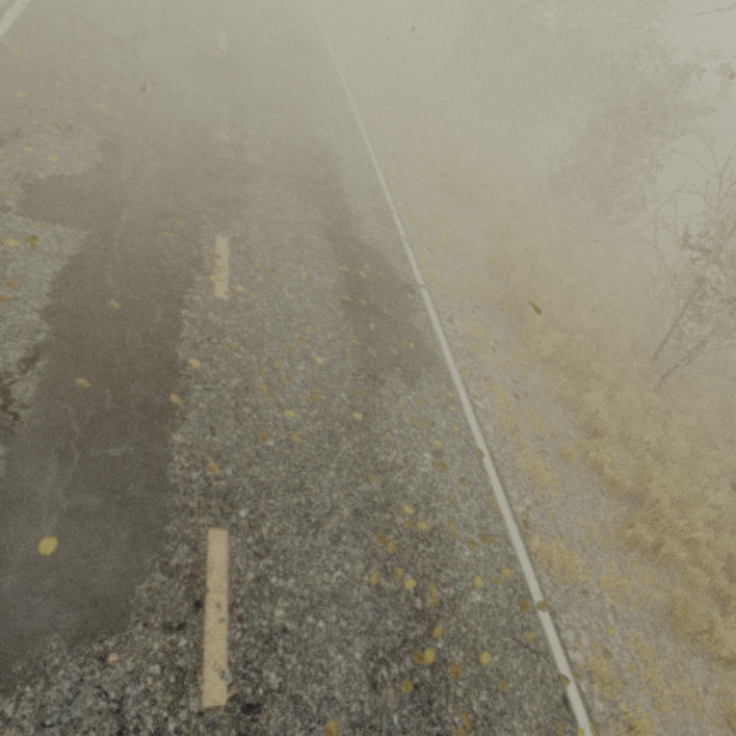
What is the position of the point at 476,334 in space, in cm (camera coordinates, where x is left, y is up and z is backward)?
(-207, 59, -1014)

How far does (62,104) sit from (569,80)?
58.8ft

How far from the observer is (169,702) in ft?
12.9

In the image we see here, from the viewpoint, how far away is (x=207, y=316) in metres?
7.21

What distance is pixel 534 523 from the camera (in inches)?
280

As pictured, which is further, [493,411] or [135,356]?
[493,411]

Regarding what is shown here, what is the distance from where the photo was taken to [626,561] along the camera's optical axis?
7.29 metres

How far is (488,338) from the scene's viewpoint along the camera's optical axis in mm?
10154

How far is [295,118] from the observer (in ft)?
44.6

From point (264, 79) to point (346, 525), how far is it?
12629 millimetres

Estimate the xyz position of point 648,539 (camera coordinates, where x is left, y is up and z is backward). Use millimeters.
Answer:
(-4111, -2512, -7348)

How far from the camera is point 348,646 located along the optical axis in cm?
470

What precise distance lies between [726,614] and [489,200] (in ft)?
37.7

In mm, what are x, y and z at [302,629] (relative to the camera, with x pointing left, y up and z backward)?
(555, -2298, -4671)

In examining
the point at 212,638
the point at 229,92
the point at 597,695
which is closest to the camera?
the point at 212,638

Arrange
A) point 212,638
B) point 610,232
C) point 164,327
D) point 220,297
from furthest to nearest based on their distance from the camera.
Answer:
point 610,232
point 220,297
point 164,327
point 212,638

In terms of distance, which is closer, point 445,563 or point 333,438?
point 445,563

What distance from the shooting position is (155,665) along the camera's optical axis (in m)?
4.10

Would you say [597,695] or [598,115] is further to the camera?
[598,115]

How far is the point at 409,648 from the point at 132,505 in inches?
111

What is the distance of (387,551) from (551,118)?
20.8 m

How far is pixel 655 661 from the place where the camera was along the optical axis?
242 inches

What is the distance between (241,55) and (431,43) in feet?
61.0
